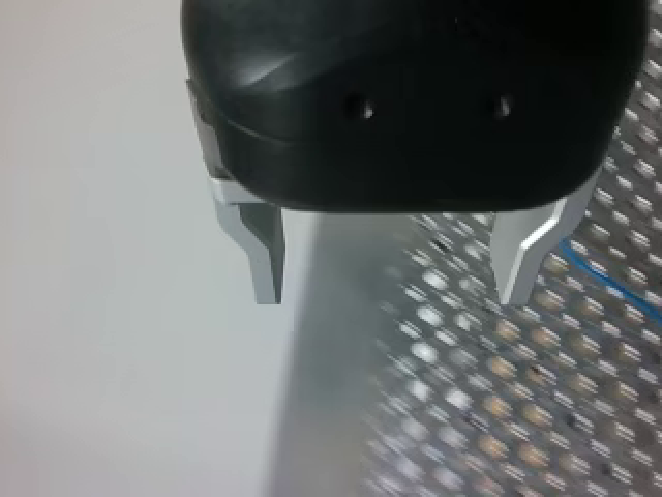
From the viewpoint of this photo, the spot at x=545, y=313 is 0.334 m away.
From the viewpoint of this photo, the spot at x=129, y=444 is 0.344 m away.
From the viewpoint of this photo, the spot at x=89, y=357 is 0.358 m away.
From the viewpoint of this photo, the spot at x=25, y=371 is 0.361 m away.
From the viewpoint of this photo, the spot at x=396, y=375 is 0.336 m away.
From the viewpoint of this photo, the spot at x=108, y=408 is 0.350 m away.
